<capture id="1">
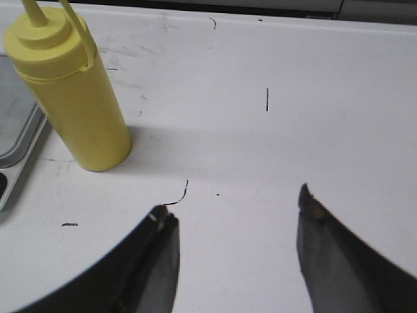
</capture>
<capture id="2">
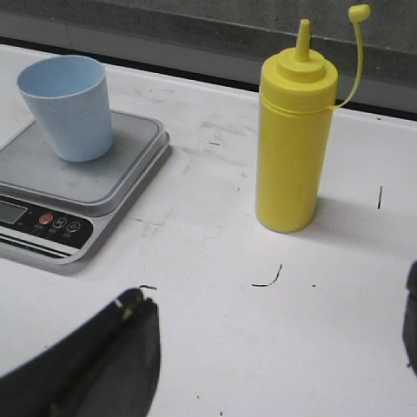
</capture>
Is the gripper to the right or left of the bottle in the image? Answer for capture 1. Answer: right
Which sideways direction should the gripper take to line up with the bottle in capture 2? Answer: right
